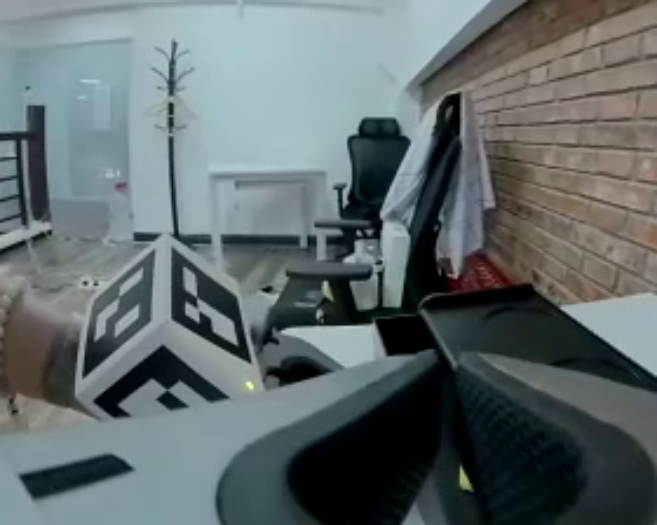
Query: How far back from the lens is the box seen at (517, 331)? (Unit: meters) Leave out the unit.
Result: 0.31
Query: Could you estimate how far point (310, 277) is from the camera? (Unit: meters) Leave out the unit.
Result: 1.03
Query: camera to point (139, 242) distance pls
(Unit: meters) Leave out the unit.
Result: 3.27
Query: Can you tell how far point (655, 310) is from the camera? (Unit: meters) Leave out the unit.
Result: 0.41
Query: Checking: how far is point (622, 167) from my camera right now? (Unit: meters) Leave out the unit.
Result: 0.50
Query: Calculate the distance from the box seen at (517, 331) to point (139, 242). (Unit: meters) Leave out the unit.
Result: 3.52
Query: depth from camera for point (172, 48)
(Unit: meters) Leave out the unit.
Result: 2.71
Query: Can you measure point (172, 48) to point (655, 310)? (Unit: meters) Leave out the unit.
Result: 3.52
